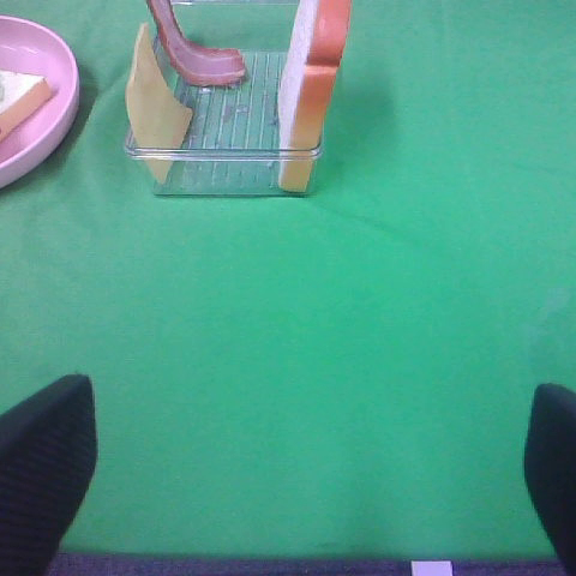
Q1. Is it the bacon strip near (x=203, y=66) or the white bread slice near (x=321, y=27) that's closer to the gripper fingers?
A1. The white bread slice.

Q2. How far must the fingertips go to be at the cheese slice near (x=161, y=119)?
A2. 0.362 m.

